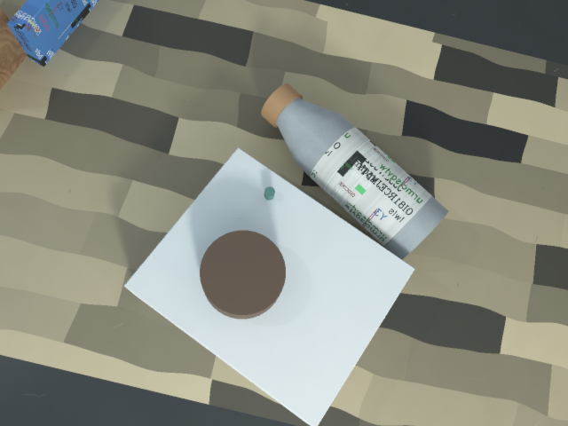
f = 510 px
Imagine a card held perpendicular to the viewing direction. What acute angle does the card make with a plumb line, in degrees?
~71°.

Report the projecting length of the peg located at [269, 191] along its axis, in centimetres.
~0.7 cm.

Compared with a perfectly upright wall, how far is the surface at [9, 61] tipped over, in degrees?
~0°.

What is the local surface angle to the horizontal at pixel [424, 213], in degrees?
~3°.

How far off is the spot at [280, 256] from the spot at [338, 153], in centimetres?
~8.5 cm.

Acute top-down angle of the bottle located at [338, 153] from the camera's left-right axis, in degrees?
~44°.

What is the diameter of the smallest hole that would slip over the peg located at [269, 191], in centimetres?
~0.7 cm.

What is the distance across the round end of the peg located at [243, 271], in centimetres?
~4.9 cm.

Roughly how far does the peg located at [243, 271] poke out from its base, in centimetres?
~2.0 cm.

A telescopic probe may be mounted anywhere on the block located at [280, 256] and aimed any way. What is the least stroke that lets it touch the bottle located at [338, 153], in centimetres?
~0.7 cm.

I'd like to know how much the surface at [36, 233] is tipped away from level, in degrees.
~0°.

